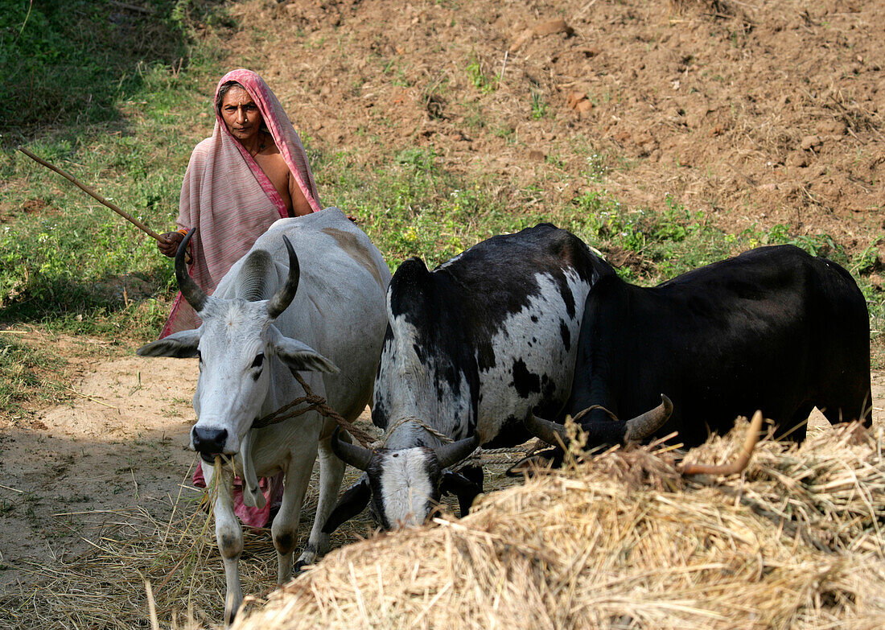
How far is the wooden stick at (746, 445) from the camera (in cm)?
462.5
